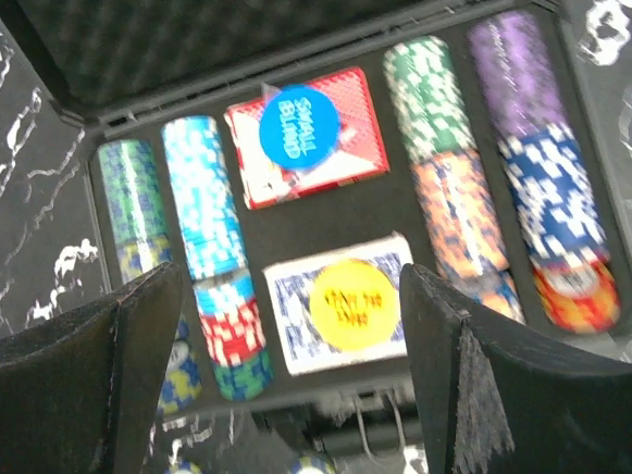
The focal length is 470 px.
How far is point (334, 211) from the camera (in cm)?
29.3
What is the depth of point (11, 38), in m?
0.30
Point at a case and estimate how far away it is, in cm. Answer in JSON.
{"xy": [157, 34], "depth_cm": 31.5}
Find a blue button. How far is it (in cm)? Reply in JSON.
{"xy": [300, 123], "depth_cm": 27.7}
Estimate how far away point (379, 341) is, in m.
0.26
